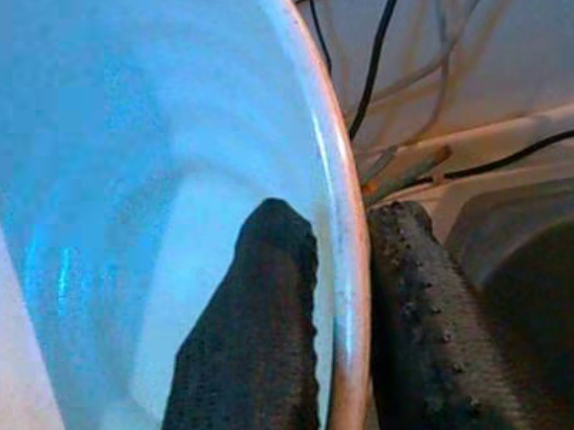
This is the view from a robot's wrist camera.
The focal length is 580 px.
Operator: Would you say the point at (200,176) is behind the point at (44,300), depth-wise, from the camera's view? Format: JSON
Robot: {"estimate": false}
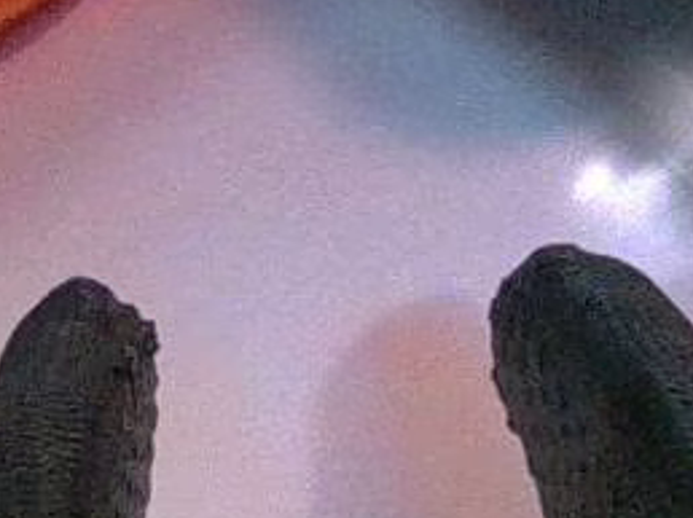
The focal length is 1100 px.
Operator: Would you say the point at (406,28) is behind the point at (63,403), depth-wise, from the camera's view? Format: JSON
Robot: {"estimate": true}
